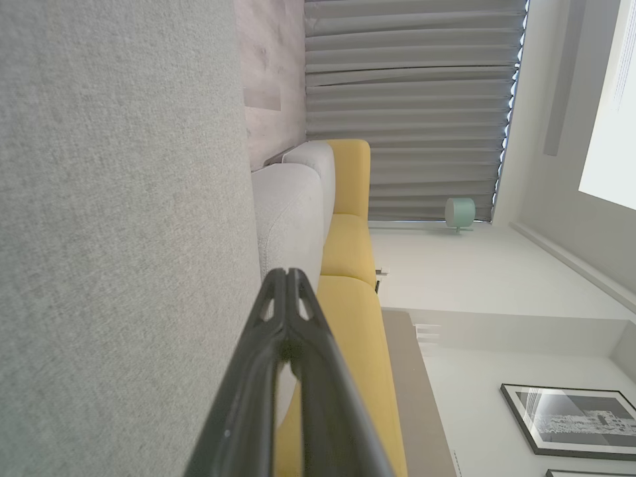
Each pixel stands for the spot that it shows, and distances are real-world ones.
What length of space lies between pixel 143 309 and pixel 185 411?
0.278 ft

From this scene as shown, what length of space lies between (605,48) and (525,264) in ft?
5.448

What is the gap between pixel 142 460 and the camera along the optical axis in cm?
15.3

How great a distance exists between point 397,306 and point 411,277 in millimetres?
447

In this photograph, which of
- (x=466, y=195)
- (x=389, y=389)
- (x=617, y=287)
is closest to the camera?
(x=389, y=389)

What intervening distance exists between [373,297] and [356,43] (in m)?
2.708

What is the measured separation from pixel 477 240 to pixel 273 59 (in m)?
2.424

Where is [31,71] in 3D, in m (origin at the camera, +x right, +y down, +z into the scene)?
(-0.096, -0.057, 0.099)

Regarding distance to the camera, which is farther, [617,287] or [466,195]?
[466,195]

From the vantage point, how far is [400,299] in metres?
2.160

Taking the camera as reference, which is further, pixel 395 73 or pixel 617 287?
pixel 395 73

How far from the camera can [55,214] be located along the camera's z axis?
107mm

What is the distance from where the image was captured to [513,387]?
5.765 feet

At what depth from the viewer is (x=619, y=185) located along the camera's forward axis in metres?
2.288

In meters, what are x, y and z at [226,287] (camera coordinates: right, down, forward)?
(-0.077, 0.042, 0.267)

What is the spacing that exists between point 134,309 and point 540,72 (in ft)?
12.915

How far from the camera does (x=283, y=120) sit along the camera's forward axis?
7.621 ft

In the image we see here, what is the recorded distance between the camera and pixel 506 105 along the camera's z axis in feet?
10.969

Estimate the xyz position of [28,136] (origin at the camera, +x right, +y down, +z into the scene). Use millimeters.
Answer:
(-97, -35, 98)

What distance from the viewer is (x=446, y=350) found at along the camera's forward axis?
2081mm

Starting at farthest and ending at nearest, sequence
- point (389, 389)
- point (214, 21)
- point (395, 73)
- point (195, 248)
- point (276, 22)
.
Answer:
point (395, 73) > point (276, 22) > point (389, 389) > point (214, 21) > point (195, 248)

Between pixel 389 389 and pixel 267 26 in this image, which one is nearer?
pixel 389 389

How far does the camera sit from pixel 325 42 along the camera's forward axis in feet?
10.645
